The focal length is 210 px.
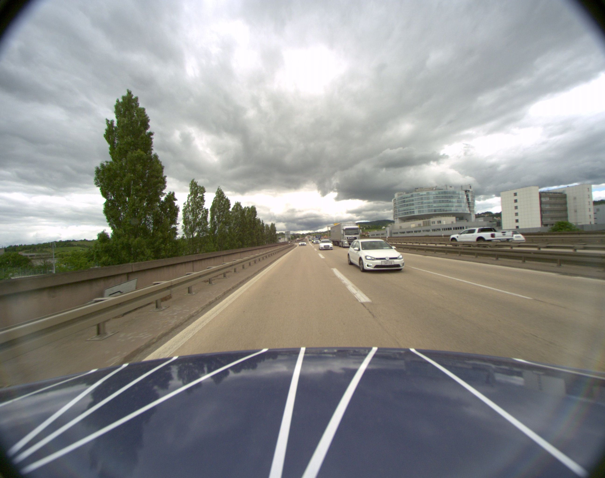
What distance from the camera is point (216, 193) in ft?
134

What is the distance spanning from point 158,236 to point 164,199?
4.12 meters

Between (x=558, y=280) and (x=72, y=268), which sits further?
(x=72, y=268)

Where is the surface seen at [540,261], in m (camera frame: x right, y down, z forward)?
(10.70, 0.91, 9.60)

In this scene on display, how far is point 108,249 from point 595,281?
28294 mm

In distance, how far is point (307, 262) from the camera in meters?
15.1

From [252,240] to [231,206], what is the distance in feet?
59.1

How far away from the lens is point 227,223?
39.9 meters

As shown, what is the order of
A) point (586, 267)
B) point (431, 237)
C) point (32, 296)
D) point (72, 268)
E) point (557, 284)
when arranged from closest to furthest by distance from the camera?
point (32, 296) < point (557, 284) < point (586, 267) < point (431, 237) < point (72, 268)

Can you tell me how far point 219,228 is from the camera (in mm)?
38766

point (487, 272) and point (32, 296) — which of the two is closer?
point (32, 296)

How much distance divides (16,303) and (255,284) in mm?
5700

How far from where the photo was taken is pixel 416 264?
11.9 meters

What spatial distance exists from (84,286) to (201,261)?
4610 millimetres

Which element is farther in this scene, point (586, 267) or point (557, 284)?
point (586, 267)

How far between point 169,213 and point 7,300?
20212 mm

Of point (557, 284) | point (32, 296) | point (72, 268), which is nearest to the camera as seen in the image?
point (32, 296)

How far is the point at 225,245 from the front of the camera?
39.0m

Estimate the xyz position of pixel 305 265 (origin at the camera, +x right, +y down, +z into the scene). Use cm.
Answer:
(13, 153, 1354)

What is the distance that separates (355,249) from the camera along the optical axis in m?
12.4

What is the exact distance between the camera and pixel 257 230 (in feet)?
229

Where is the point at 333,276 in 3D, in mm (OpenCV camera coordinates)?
(1270, 1516, 9106)

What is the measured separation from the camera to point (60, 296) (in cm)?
375
